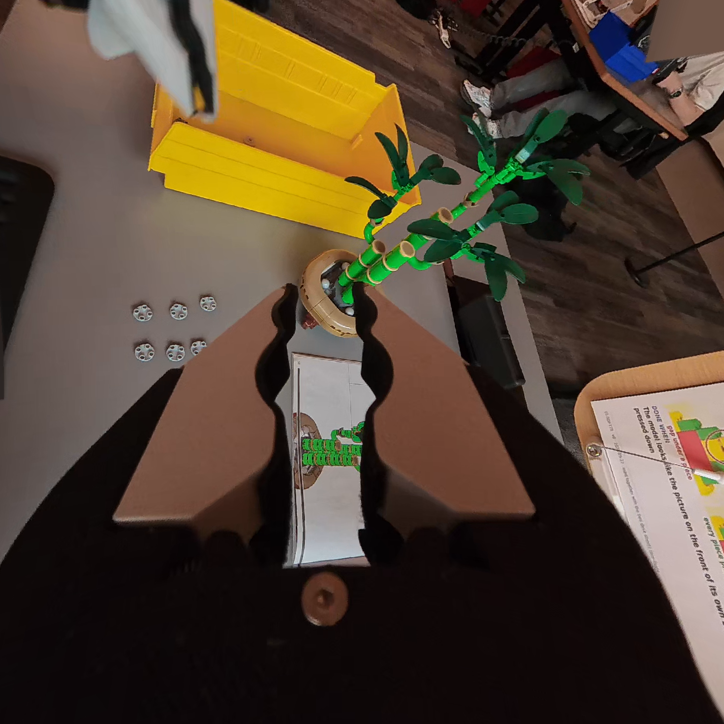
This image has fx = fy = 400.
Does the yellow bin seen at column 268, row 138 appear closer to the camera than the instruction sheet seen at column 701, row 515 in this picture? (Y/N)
N.

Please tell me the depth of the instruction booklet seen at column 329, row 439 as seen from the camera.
41.4 cm.

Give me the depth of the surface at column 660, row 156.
241.6 cm.

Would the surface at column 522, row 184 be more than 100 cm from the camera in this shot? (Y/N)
Y.

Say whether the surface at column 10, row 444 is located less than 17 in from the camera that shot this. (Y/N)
Y.

